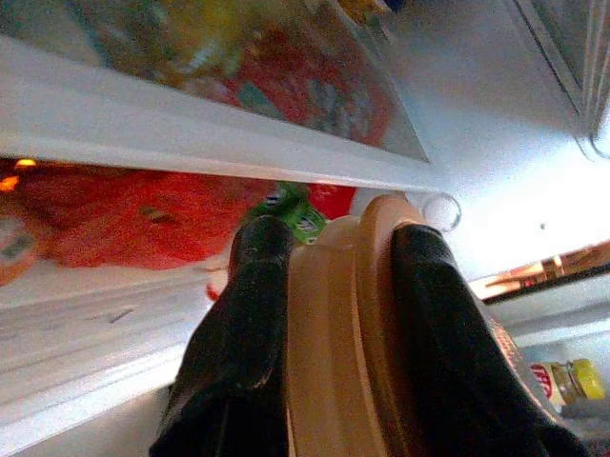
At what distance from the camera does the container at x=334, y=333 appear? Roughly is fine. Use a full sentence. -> The container at x=334, y=333 sits 0.07 m from the camera.
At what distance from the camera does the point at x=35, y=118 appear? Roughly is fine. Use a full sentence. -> The point at x=35, y=118 sits 0.10 m from the camera.
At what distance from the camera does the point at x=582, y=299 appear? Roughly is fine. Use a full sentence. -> The point at x=582, y=299 sits 0.40 m from the camera.
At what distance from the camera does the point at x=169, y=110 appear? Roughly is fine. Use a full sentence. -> The point at x=169, y=110 sits 0.14 m from the camera.
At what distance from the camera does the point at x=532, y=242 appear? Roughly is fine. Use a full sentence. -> The point at x=532, y=242 sits 0.42 m from the camera.
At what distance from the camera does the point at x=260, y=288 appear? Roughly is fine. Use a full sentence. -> The point at x=260, y=288 sits 0.07 m from the camera.
